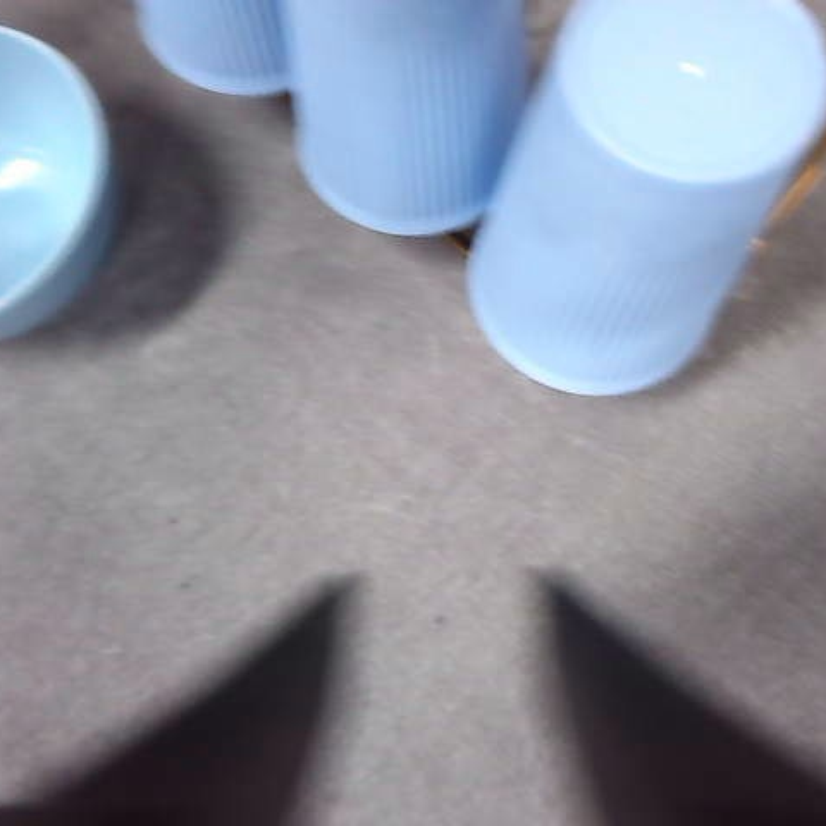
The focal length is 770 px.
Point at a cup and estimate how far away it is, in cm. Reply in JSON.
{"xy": [675, 116], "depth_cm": 16.0}
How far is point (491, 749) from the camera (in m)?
0.268
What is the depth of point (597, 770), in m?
0.086
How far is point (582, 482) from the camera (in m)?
0.290
